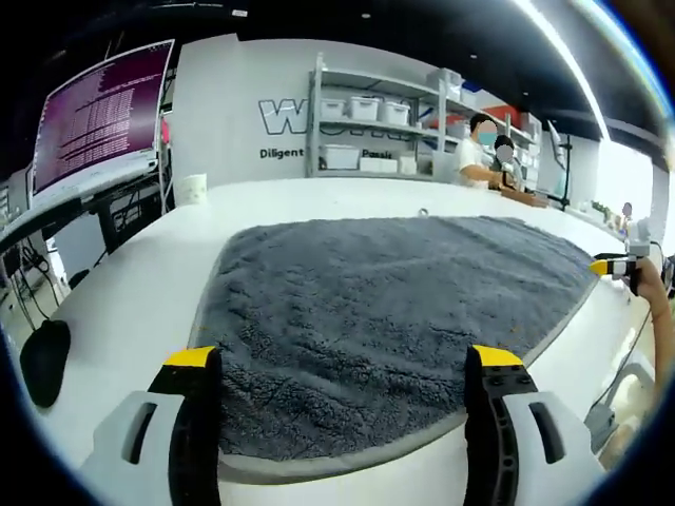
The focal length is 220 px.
From the look of it, pixel (394,408) is 0.1 m from the camera.
Taking depth into account, pixel (302,118) and pixel (425,248) are 2.7 m apart.
The estimated depth of pixel (232,121) from the camera is 2.0 m.
A straight line from pixel (394,408) to pixel (494,133) would be 2.0 m long.
From the camera's viewpoint, the closer of pixel (494,133) and pixel (296,117) is pixel (494,133).
Going straight from pixel (232,121) to pixel (484,163) covers 2.6 m.
The distance between the camera and pixel (302,118) comes out to 2.3 m.
